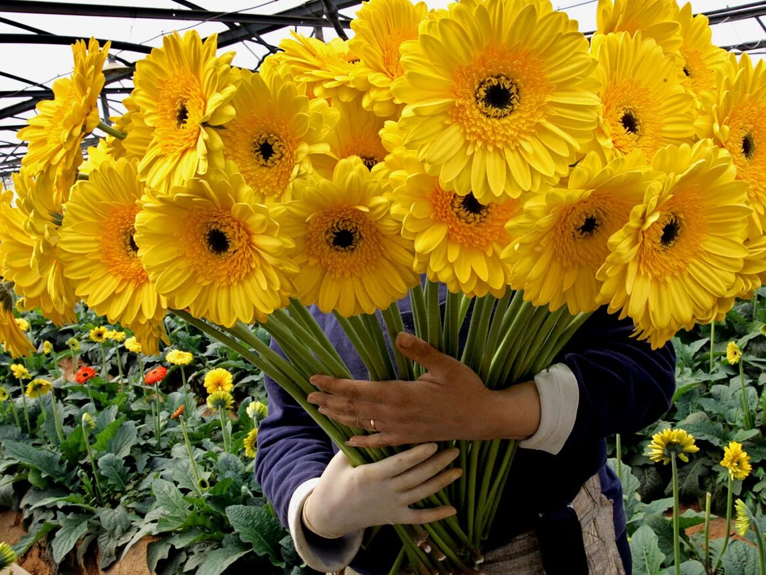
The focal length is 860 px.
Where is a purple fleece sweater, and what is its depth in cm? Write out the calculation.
Pixel: (553, 477)
Edges: (255, 475), (669, 403)
Span in the image = √((669 − 255)² + (475 − 403)²) = 420 px
Physical span ≈ 42.1 cm
Depth = focal length × physical span / span in the image = 860 × 42.1 / 420 = 86.2 cm
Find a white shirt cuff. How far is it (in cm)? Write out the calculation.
Pixel: (554, 409)
Edges: (546, 452), (562, 363)
Span in the image = √((562 − 546)² + (452 − 363)²) = 90 px
Physical span ≈ 7.3 cm
Depth = focal length × physical span / span in the image = 860 × 7.3 / 90 = 69.8 cm
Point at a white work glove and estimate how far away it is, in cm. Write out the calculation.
Pixel: (379, 491)
Edges: (301, 514), (460, 469)
Span in the image = √((460 − 301)² + (514 − 469)²) = 165 px
Physical span ≈ 12.9 cm
Depth = focal length × physical span / span in the image = 860 × 12.9 / 165 = 67.2 cm
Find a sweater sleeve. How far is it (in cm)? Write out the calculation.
Pixel: (615, 378)
Edges: (613, 314), (618, 433)
Span in the image = √((618 − 613)² + (433 − 314)²) = 119 px
Physical span ≈ 11.0 cm
Depth = focal length × physical span / span in the image = 860 × 11.0 / 119 = 79.5 cm
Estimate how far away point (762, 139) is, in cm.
52.2
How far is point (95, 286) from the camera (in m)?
0.53
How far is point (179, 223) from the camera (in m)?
0.49
